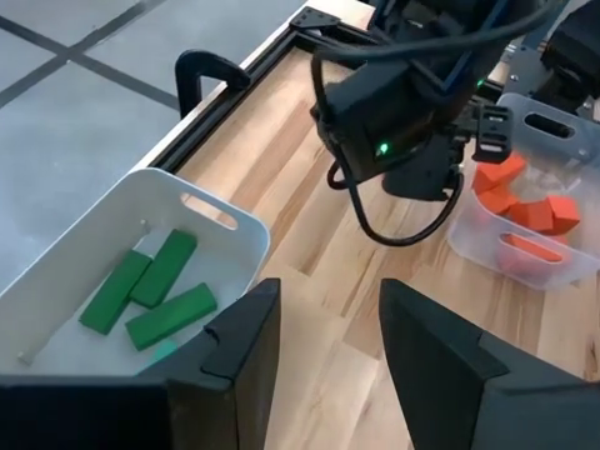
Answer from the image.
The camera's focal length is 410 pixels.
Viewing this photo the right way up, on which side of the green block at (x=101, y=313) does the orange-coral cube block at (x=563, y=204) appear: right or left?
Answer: right
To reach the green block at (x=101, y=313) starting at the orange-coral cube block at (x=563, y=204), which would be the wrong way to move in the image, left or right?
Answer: right
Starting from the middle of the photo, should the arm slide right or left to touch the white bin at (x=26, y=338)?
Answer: left
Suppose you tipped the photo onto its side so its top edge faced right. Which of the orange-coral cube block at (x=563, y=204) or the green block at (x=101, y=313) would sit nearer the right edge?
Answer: the orange-coral cube block
